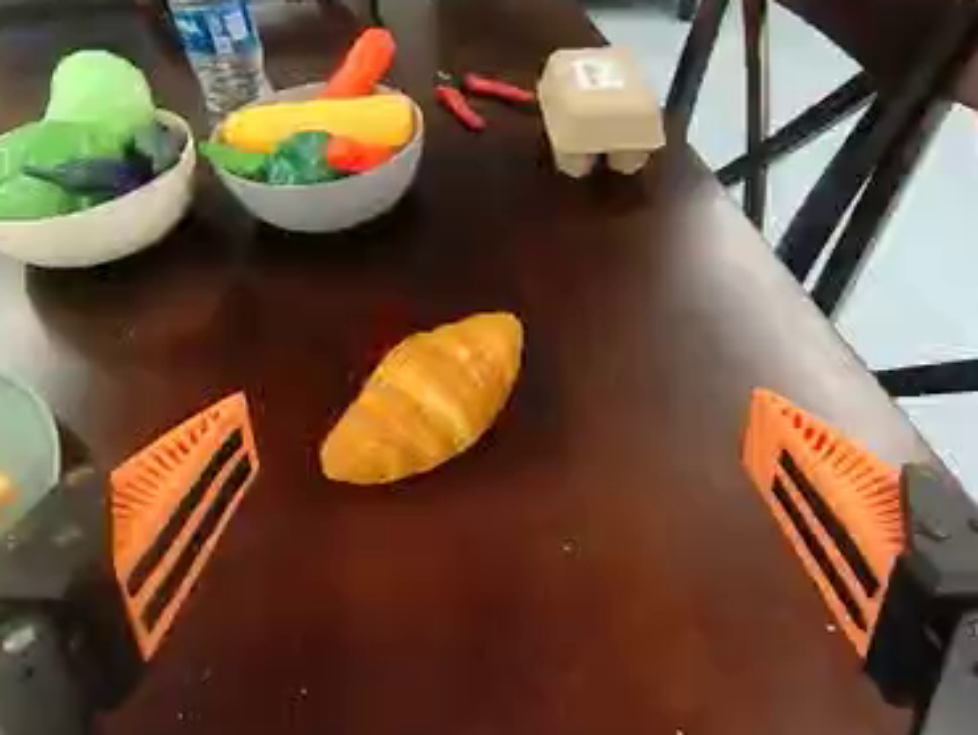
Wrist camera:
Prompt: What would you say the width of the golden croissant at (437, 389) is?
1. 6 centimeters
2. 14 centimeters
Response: 1

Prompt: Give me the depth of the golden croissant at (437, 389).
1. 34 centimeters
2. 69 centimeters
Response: 1

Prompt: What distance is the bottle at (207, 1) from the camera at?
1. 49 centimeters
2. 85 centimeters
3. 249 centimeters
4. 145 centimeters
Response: 1

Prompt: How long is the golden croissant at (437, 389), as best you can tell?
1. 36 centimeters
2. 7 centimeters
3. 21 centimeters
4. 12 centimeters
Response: 4

